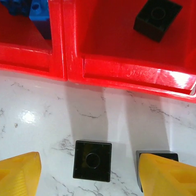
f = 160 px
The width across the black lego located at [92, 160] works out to 31 mm.
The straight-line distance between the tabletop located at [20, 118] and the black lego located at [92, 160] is 95 mm.
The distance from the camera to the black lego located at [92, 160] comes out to 139 mm.
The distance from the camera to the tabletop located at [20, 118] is 178 mm.
